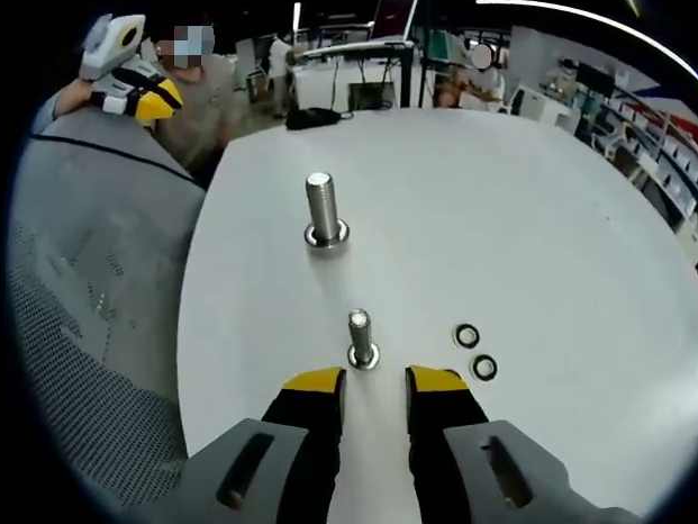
(1) Could you estimate how far the small stud at 361,335 is from the camera? Answer in mm.
Solution: 100 mm
(2) Could you estimate how far the white tabletop at 551,219 is from the camera? Answer in mm.
Solution: 212 mm
(3) Could you estimate how far the surface at 450,88 is from the camera? Answer in mm.
Solution: 1623 mm
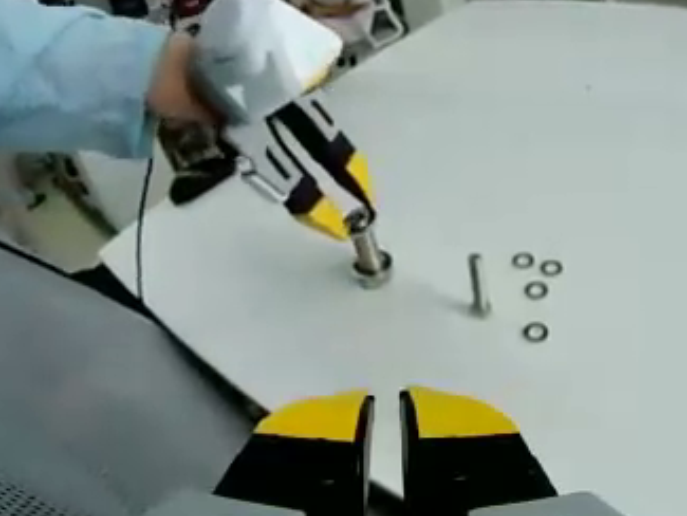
(4) Could you estimate how far the stud at 480,284 is from the camera? Answer in mm.
Solution: 322 mm
(5) Could you estimate how far the surface at 592,318 is from the camera? Answer in mm.
Solution: 300 mm
(6) Could you estimate how far the surface at 563,87 is from the camera? Answer in mm.
Solution: 577 mm
